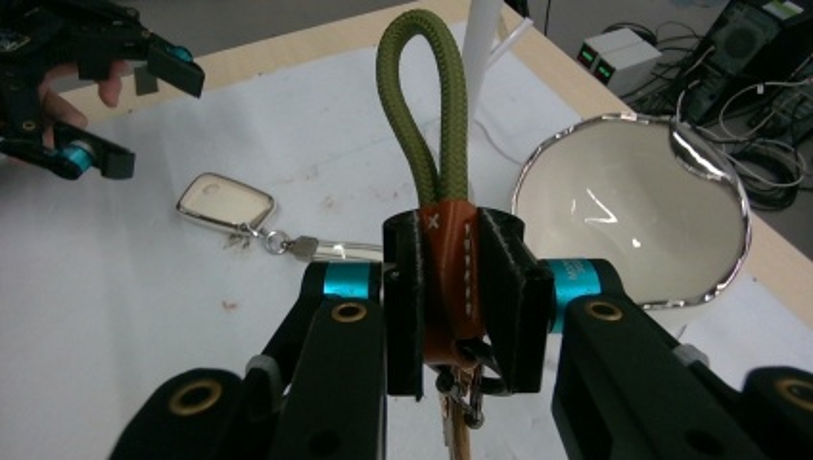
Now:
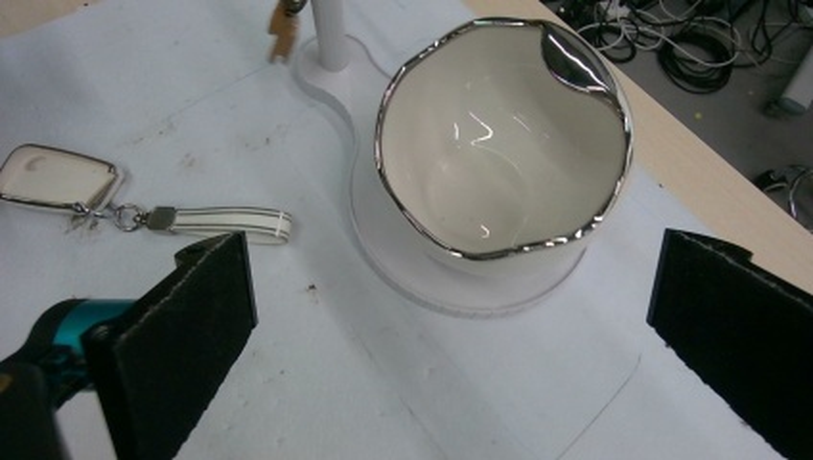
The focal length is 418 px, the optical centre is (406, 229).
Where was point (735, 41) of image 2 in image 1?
[800, 165]
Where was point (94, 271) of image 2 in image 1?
[243, 282]
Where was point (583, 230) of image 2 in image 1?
[709, 295]
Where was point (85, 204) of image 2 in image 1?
[248, 225]
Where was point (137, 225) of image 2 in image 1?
[283, 249]
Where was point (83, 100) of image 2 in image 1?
[249, 144]
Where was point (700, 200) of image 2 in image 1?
[795, 300]
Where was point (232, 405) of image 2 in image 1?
hidden
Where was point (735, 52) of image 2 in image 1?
[800, 175]
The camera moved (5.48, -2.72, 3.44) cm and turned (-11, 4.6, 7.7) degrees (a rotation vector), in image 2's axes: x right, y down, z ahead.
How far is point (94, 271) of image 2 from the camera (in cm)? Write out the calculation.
Same point in image 1: (243, 282)
Lens distortion: small
With the camera's turn undone = (243, 282) rotated by (11, -4.6, -7.7) degrees = (209, 226)
Disparity in x = 209 - 94 = 115 px
Pixels from centre = 209 - 406 = -197 px
Depth = (focal length × move right - pixels from centre × move ahead) / disparity = (418 × 5.48 - (-197) × 3.44) / 115 = (2290.64 - (-677.68)) / 115 = 2968.32 / 115 = 25.8 cm
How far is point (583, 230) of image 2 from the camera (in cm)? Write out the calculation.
Same point in image 1: (709, 295)
Lens distortion: small
With the camera's turn undone = (709, 295) rotated by (11, -4.6, -7.7) degrees = (660, 176)
Disparity in x = 660 - 583 = 77 px
Pixels from centre = 660 - 406 = 254 px
Depth = (focal length × move right - pixels from centre × move ahead) / disparity = (418 × 5.48 - 254 × 3.44) / 77 = (2290.64 - 873.76) / 77 = 1416.88 / 77 = 18.4 cm
